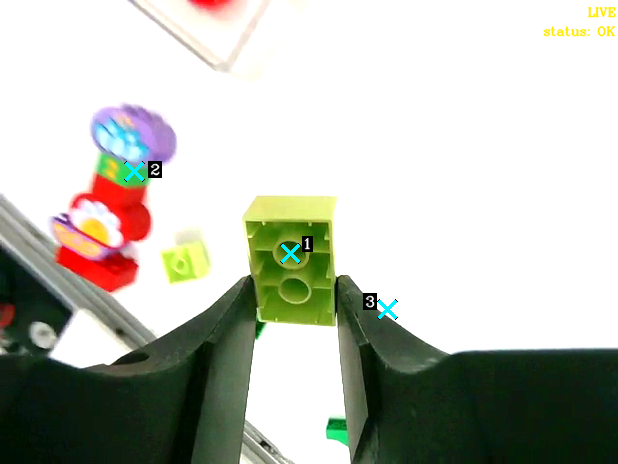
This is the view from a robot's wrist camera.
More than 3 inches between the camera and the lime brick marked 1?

yes

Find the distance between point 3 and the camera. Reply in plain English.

Measured from the camera, point 3 is 12.1 inches away.

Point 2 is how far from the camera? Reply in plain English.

The picture puts point 2 at a depth of 12.4 inches.

